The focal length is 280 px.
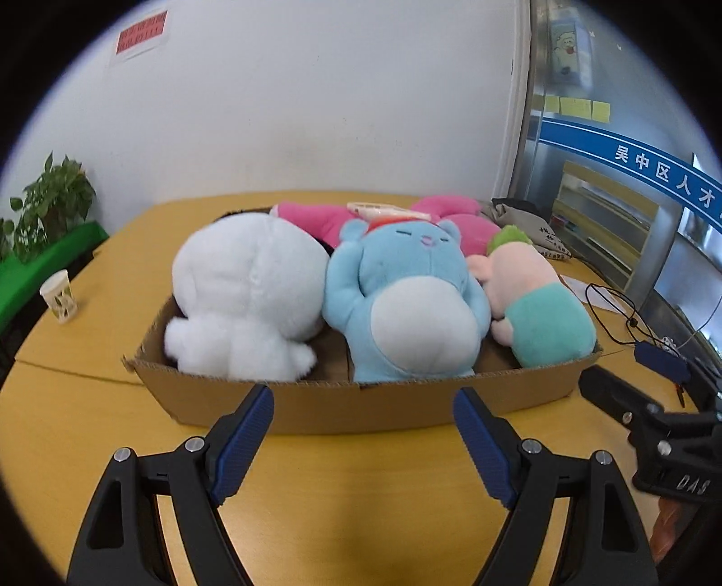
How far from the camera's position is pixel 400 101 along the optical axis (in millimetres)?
685

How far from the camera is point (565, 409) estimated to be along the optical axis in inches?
9.55

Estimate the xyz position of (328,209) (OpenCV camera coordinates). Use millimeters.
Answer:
(-47, -143, 370)

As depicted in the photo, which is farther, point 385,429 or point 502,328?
point 502,328

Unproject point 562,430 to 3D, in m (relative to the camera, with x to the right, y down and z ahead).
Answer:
(0.216, 0.129, 0.221)

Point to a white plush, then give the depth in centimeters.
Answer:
(244, 293), 19.0 centimeters

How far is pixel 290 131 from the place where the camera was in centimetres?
70.7

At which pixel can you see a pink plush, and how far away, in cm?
[316, 217], 36.7 cm

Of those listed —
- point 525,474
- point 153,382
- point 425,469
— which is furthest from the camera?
point 425,469

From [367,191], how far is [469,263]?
27.07 inches

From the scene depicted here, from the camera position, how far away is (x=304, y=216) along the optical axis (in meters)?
0.364

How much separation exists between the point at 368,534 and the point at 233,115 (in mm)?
996

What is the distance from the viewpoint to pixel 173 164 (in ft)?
2.221

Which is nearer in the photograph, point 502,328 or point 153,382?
point 153,382

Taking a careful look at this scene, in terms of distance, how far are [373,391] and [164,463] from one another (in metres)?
0.130

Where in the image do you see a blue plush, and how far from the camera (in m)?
[406, 298], 0.200 m

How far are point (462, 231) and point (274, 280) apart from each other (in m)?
0.271

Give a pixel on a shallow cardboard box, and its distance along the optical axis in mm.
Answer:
(361,406), 182 mm

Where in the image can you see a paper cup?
[59, 295]

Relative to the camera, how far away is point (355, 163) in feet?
2.642

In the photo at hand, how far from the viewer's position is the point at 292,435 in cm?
21.2

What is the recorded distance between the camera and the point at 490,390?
19.4 centimetres
